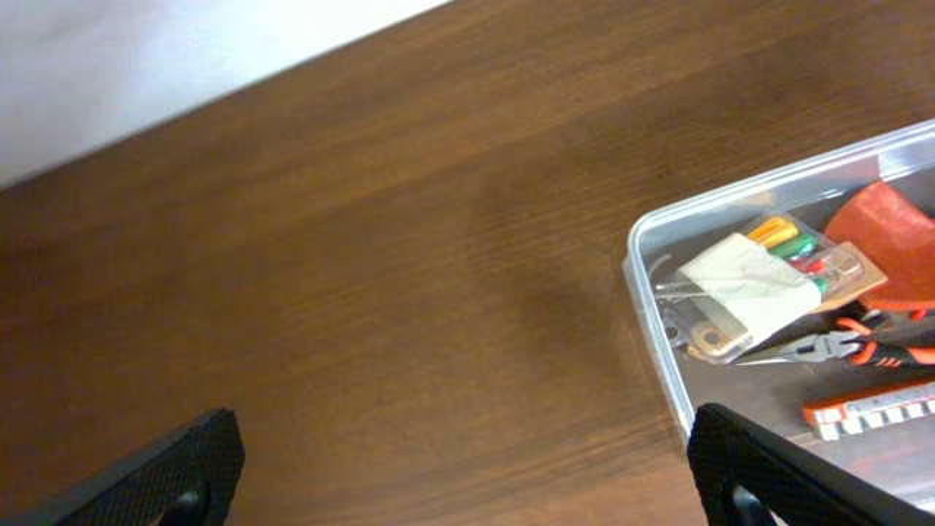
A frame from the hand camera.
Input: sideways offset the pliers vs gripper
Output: right 26.5 centimetres
